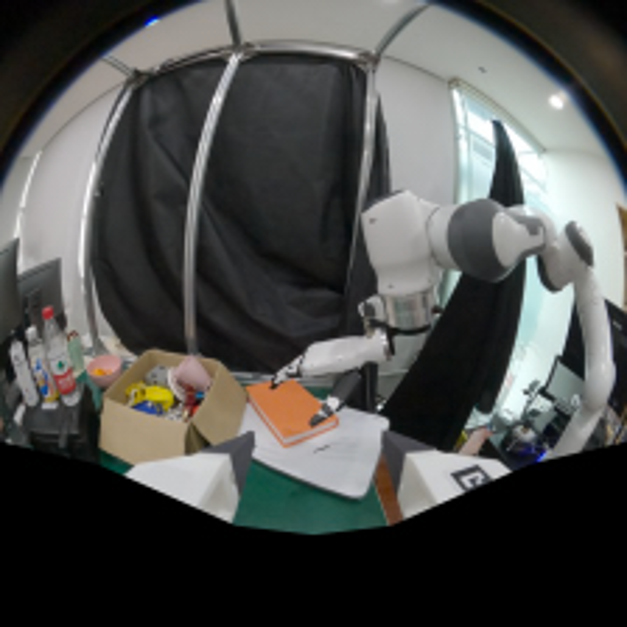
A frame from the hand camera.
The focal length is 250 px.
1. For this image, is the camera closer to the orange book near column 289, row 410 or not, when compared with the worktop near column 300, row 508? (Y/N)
N
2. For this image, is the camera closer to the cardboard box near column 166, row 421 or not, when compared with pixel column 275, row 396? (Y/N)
Y
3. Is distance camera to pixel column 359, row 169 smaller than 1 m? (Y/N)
Y
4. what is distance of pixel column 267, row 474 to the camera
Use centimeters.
43.2 cm
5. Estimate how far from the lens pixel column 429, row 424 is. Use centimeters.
107.8 cm
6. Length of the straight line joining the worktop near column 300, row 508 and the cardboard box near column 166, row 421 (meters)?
0.311 m
